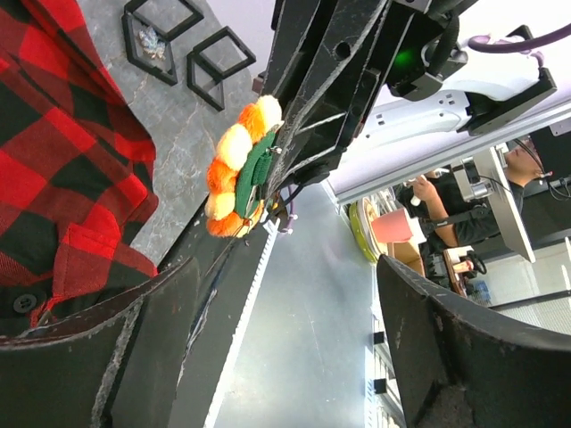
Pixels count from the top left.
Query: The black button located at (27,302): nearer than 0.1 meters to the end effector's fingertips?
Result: No.
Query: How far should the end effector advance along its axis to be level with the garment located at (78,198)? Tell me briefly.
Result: Looks like 0.105 meters.
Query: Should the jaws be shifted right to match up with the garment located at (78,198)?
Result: No.
